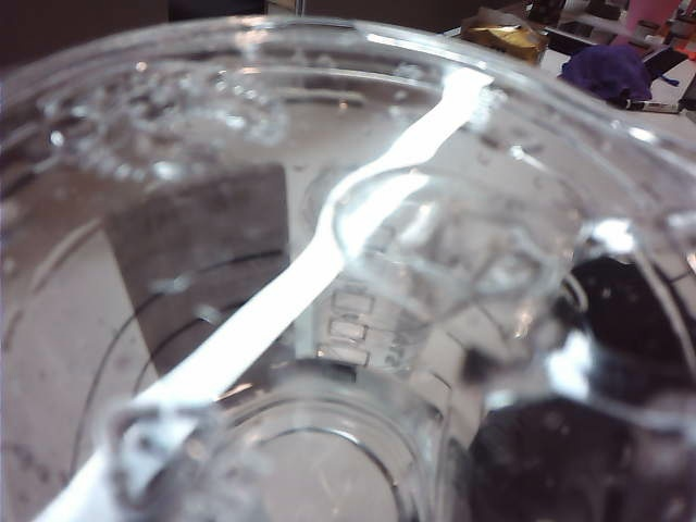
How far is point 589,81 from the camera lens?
0.833 meters

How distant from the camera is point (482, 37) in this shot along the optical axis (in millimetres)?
837

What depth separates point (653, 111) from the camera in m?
0.855

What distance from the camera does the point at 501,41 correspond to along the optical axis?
2.692ft

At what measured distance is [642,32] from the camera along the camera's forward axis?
1212 millimetres
